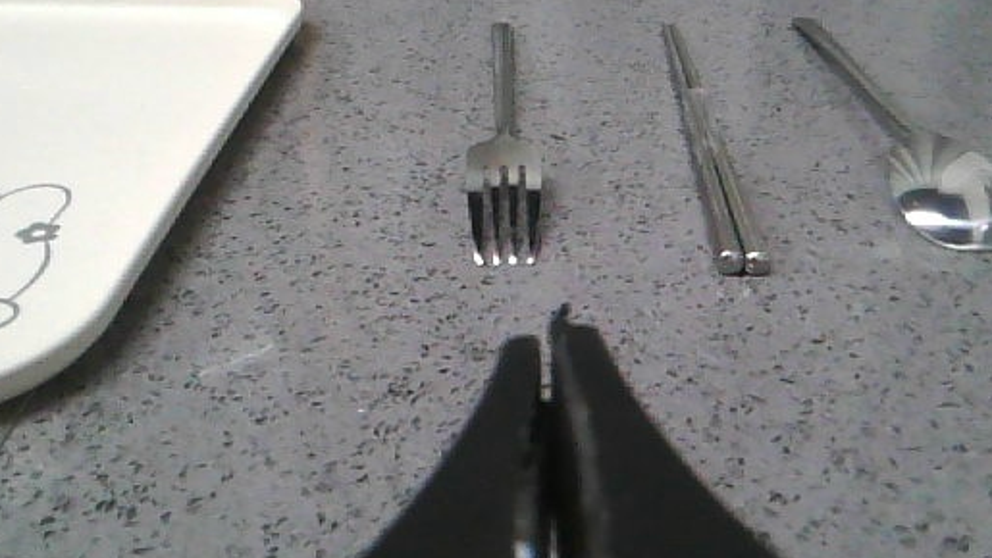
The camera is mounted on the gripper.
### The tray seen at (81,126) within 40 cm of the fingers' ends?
Yes

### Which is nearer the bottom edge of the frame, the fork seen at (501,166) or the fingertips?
The fingertips are nearer the bottom of the frame than the fork seen at (501,166).

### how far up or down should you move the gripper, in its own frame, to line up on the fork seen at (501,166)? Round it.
The gripper should go 4 cm down.

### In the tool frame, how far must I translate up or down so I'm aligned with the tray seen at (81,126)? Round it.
Go 4 cm down.

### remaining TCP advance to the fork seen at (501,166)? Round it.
Roughly 17 cm ahead of the tips.

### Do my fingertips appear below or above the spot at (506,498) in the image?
In the image, the fingertips are above the spot at (506,498).

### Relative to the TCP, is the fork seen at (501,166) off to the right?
No

